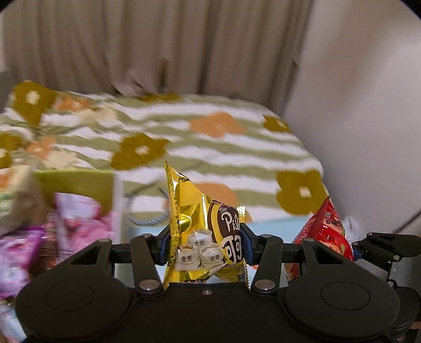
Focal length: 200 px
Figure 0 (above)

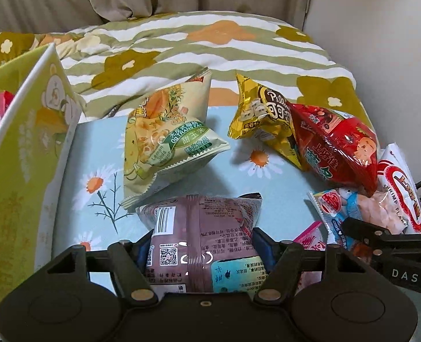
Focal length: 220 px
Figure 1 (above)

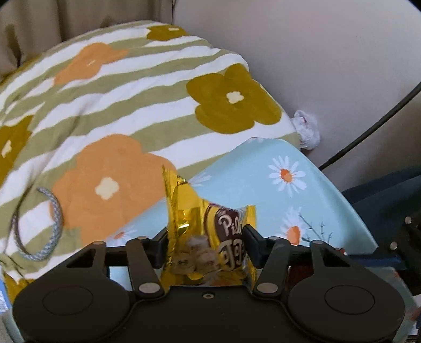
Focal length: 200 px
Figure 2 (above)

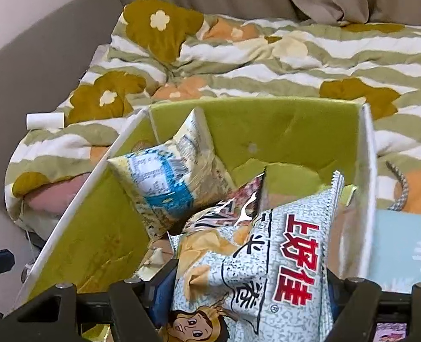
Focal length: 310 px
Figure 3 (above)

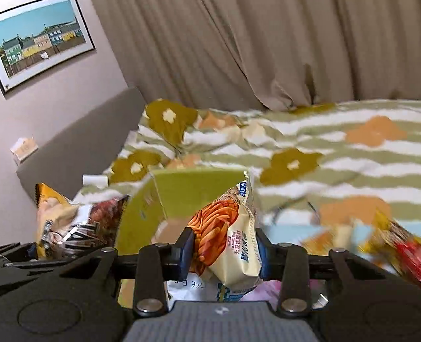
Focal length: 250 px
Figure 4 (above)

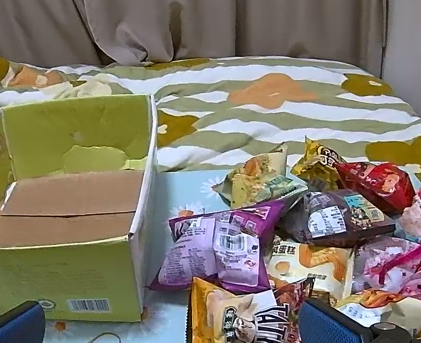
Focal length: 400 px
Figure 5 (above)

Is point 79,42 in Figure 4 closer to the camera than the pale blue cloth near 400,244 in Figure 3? No.
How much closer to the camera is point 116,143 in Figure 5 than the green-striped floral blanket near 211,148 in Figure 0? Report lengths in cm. 22 cm.
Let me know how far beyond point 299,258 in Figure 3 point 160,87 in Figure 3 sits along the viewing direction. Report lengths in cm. 95 cm.
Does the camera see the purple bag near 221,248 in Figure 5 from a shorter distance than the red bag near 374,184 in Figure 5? Yes.
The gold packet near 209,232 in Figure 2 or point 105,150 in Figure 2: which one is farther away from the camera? Point 105,150 in Figure 2.
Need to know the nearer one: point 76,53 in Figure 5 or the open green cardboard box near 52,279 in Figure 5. The open green cardboard box near 52,279 in Figure 5.
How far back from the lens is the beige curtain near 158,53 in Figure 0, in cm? 94 cm.
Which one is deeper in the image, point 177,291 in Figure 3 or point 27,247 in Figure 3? Point 27,247 in Figure 3.
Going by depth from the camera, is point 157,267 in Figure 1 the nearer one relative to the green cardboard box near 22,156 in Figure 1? Yes.
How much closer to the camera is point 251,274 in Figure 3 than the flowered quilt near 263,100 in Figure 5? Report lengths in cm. 109 cm.
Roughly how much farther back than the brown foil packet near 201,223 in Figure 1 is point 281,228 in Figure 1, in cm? 8 cm.
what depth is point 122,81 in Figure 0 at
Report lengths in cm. 99 cm.
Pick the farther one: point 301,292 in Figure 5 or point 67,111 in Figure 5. Point 67,111 in Figure 5.
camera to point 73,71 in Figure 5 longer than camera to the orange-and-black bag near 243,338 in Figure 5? Yes.
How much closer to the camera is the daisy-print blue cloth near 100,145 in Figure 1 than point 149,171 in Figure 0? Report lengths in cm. 42 cm.
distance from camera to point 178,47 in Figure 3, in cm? 105 cm.
